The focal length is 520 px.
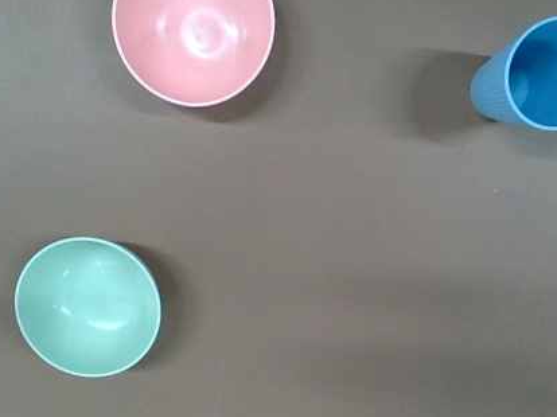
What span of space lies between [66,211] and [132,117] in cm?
11.5

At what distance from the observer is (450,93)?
50.9 cm

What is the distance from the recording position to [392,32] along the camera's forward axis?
1.649 feet

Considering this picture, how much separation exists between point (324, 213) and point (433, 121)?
0.448 feet

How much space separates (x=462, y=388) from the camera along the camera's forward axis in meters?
0.541

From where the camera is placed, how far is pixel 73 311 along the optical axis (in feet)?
1.688

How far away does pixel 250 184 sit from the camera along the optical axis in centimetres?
51.6

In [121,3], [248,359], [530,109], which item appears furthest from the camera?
[248,359]

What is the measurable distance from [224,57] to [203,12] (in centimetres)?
4.3

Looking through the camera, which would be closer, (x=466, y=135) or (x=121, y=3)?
(x=121, y=3)

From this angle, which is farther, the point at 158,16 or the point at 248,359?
the point at 248,359

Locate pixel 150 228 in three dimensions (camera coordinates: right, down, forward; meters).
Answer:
(-0.129, 0.020, 0.519)

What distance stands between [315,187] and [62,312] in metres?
0.280

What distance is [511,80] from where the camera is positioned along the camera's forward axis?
19.96 inches

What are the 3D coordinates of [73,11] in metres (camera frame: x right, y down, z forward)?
(-0.191, -0.183, 0.496)

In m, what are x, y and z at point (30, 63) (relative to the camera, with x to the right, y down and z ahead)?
(-0.235, -0.136, 0.500)

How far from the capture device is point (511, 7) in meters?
0.502

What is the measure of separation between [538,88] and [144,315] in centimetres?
43.1

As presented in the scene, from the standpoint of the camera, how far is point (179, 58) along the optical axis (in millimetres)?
491

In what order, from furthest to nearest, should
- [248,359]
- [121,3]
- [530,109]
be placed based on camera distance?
[248,359], [530,109], [121,3]

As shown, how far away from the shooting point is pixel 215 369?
535mm

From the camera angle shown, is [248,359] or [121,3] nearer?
[121,3]

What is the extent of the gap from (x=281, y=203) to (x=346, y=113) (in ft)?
0.349
